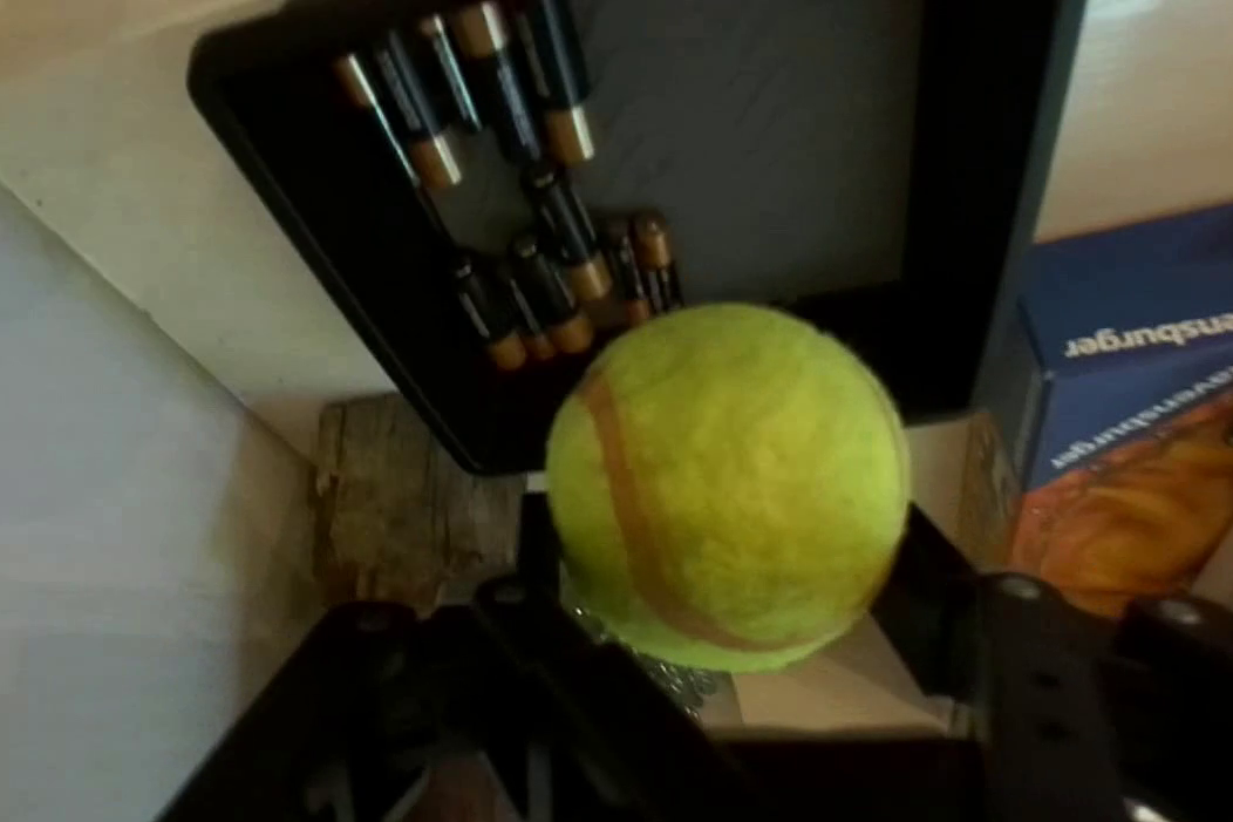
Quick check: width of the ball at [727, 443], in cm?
5.9 centimetres.
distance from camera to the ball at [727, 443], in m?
0.130 metres.
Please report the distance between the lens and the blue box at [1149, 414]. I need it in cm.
25.9 centimetres.
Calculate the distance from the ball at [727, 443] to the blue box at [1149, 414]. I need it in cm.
19.9 centimetres.
